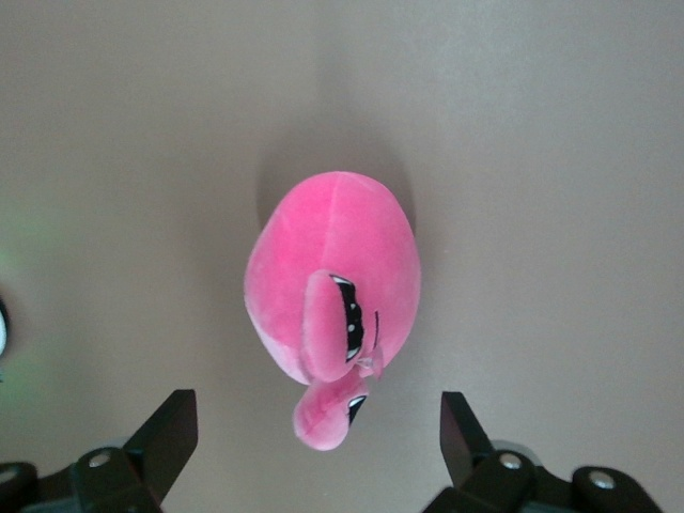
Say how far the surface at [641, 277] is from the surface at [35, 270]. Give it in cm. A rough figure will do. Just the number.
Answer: 65
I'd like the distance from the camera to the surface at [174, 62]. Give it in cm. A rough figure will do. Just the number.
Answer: 38
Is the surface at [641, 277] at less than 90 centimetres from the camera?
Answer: Yes.
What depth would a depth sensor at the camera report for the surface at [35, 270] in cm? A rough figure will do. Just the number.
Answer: 49
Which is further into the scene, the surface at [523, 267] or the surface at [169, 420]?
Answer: surface at [523, 267]
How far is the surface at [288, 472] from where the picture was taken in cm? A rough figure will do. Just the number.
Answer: 52
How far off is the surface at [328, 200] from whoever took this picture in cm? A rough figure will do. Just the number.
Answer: 31
